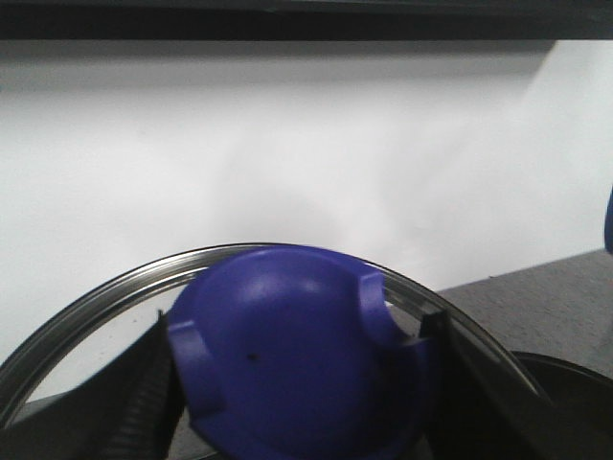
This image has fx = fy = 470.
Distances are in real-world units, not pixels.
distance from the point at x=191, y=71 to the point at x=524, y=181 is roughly 15.2 inches
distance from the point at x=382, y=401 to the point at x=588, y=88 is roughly 20.1 inches
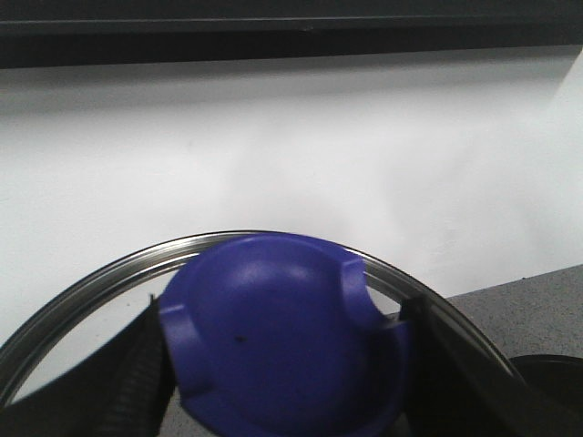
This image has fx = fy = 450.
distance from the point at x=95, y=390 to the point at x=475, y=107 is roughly 16.2 inches
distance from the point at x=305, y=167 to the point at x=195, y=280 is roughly 10.6 inches
